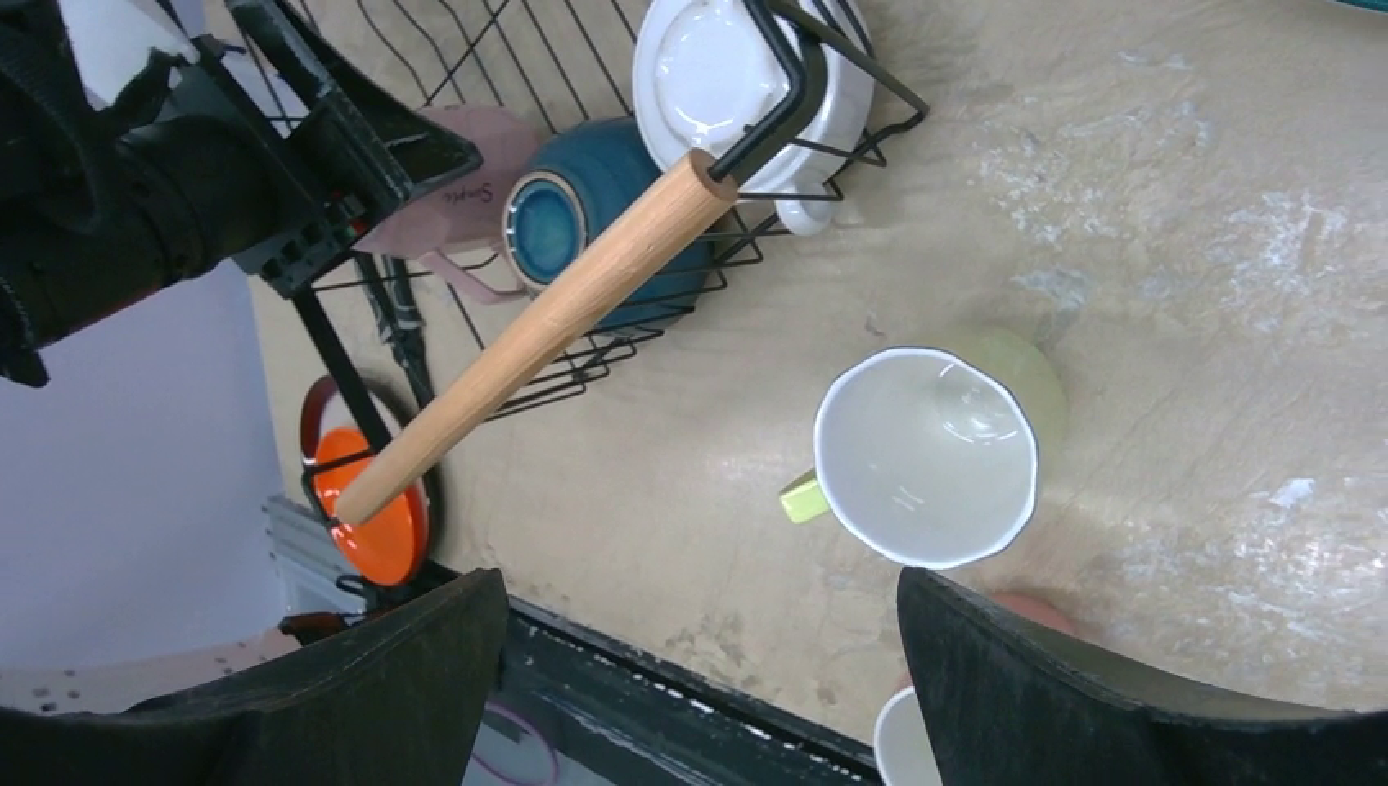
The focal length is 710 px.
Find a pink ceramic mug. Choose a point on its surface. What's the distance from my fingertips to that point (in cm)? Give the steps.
Where the fingertips would meet: pixel (695, 577), depth ~ 14.6 cm
Pink ceramic mug: pixel (446, 221), depth ~ 39.3 cm
Ahead = object depth - fingertip depth = 39.3 - 14.6 = 24.7 cm
Right of the fingertips ~ -14.2 cm
Down from the fingertips ~ -13.6 cm
Distance = sqrt(ahead**2 + right**2 + down**2) = sqrt(24.7**2 + (-14.2)**2 + (-13.6)**2) = 31.6 cm
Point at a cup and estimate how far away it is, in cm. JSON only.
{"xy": [941, 416], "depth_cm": 35.9}
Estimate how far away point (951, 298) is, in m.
0.347
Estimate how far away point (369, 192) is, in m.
0.302
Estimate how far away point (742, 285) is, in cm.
41.1
